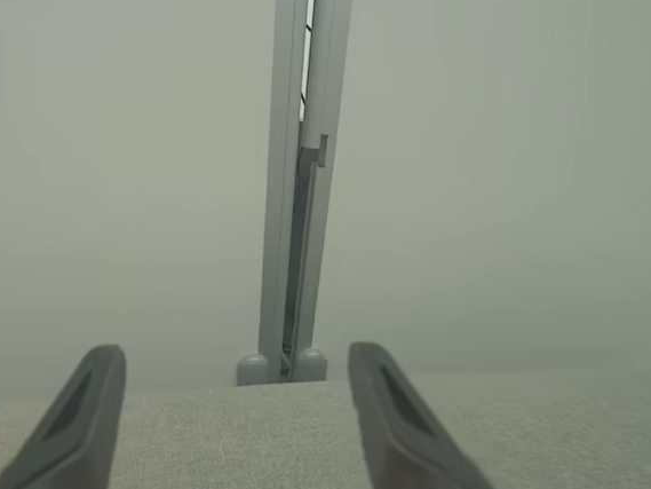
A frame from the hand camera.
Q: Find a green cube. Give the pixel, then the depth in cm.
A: No green cube in view.
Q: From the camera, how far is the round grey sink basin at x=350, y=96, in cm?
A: No round grey sink basin visible.
